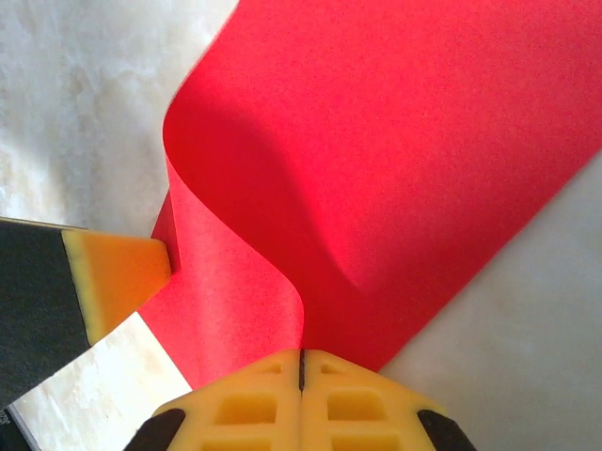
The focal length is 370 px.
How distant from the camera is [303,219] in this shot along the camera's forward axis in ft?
0.298

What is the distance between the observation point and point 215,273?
10.2 centimetres

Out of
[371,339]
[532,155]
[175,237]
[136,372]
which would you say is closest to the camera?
[532,155]

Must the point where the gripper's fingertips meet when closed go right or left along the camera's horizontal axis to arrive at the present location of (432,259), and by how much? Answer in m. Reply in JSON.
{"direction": "right", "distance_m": 0.027}

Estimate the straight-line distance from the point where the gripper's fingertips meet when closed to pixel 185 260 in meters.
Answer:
0.053

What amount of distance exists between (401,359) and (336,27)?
0.079 m

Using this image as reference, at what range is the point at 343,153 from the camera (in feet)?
0.271

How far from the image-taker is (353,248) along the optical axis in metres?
0.084

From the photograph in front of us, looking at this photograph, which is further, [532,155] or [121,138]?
[121,138]

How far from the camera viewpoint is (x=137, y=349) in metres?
0.167

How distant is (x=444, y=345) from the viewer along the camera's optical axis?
84mm

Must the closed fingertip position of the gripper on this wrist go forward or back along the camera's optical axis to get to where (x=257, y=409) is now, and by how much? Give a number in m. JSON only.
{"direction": "back", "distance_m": 0.023}

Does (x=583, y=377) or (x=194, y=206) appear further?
(x=194, y=206)

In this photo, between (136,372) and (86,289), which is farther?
(136,372)

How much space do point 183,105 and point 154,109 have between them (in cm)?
3.5

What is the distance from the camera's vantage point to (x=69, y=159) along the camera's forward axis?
0.184 meters

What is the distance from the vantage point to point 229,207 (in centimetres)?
10.1

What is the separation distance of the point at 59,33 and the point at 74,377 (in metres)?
0.186

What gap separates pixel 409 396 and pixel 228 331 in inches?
2.14

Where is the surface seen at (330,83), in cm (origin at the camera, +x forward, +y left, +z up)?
(8.3, -0.7, 3.3)

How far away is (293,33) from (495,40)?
0.045 m

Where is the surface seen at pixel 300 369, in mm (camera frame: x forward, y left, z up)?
(78, 0, -30)

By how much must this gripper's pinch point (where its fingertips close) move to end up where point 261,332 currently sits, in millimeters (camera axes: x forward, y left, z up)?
(5, 11, 8)

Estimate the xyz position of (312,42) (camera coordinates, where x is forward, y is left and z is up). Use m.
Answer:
(0.085, -0.003, 0.043)

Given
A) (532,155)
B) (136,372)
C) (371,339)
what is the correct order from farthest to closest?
(136,372)
(371,339)
(532,155)

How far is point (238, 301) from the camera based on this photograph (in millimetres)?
100

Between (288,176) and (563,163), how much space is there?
57 mm
